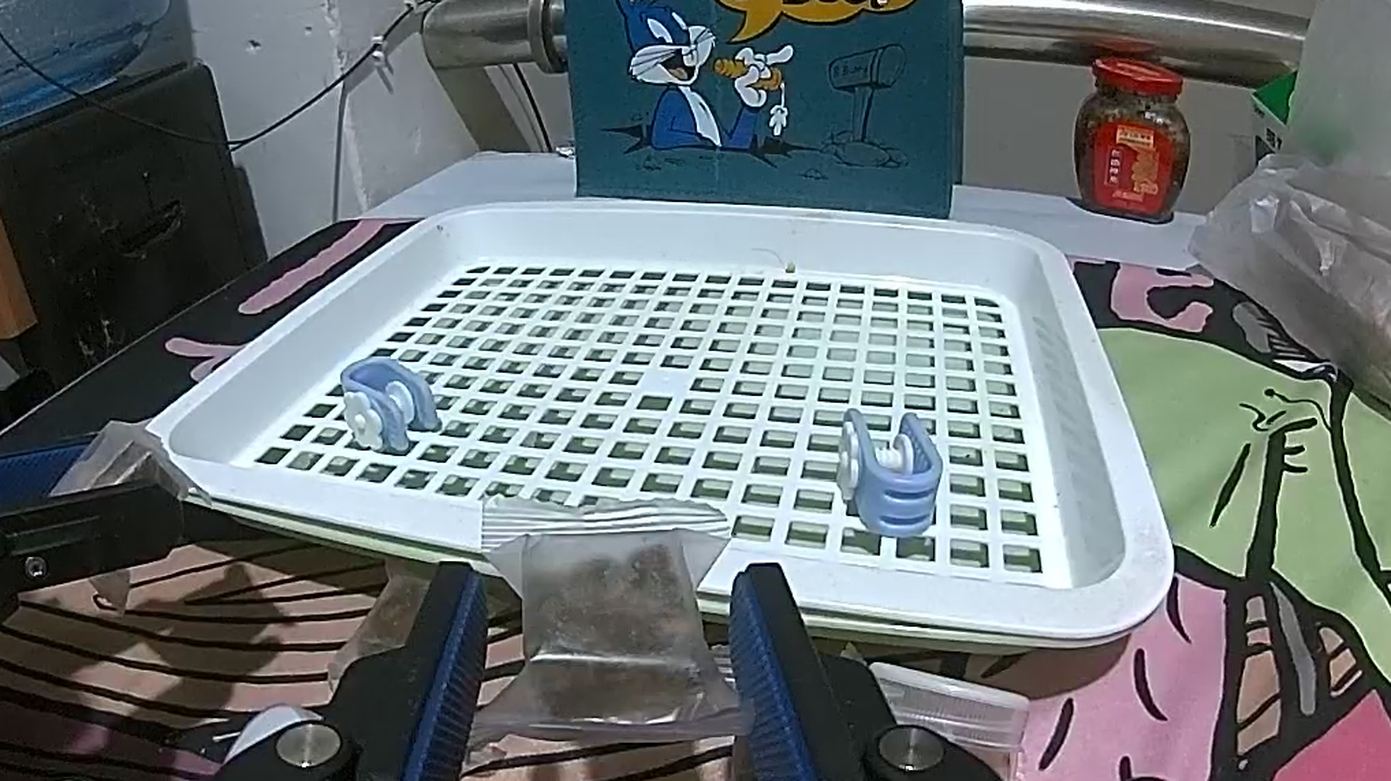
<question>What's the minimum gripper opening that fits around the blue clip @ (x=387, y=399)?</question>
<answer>0.031 m</answer>
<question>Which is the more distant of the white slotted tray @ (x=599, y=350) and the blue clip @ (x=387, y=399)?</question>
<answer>the white slotted tray</answer>
